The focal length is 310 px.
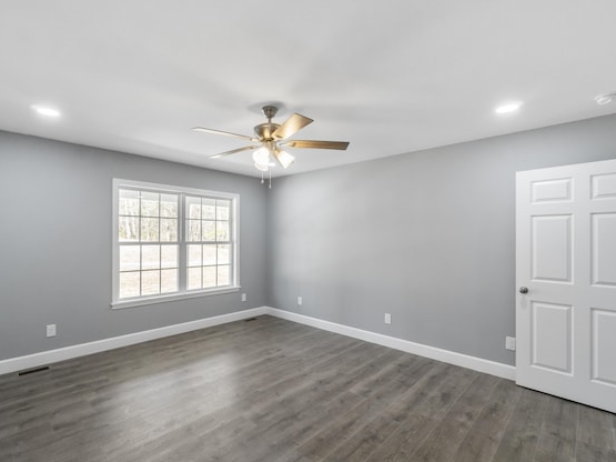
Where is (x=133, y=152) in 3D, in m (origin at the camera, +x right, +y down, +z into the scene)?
(-2.35, -1.05, 4.04)

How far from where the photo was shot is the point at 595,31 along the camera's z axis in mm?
1742

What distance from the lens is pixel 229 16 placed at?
5.08 feet

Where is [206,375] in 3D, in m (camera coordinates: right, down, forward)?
(-1.07, 1.52, 3.20)

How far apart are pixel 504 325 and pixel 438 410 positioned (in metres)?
1.29

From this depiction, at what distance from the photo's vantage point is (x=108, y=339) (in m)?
3.85

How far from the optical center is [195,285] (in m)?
4.86

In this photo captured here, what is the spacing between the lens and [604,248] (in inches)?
110

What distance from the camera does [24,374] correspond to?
3.10 m

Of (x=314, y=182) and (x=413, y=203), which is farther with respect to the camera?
(x=314, y=182)

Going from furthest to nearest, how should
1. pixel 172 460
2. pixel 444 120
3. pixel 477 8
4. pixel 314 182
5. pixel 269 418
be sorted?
pixel 314 182, pixel 444 120, pixel 269 418, pixel 172 460, pixel 477 8

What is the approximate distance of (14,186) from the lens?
3.22 m

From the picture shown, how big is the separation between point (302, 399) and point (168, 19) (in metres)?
2.97

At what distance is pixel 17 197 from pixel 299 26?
11.8 ft

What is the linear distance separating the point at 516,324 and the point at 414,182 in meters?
1.92

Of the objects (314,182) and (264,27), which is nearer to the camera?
(264,27)

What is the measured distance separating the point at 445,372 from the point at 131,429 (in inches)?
121

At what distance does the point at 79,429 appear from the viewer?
2.25 m

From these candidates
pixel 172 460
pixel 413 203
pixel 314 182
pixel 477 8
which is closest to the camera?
pixel 477 8

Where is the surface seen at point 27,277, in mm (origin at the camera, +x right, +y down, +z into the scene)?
(-3115, 509, 3278)

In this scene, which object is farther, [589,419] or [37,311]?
[37,311]

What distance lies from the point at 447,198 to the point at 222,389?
3.25m

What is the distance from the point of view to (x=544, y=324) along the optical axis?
120 inches
